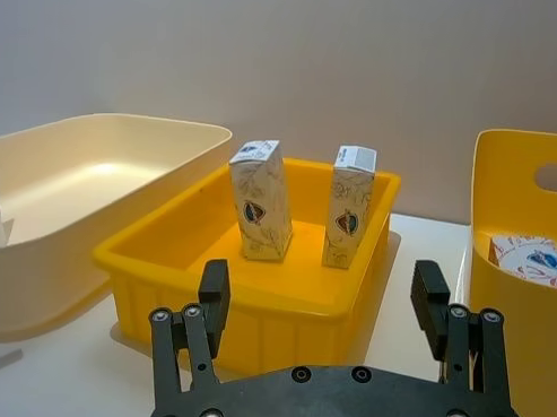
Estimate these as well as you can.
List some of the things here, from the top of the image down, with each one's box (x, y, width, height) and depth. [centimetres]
small beige box: [229, 140, 62, 120], 38.0 cm
small beige box: [322, 146, 54, 122], 37.0 cm
yellow rectangular bin: [94, 159, 306, 215], 24.5 cm

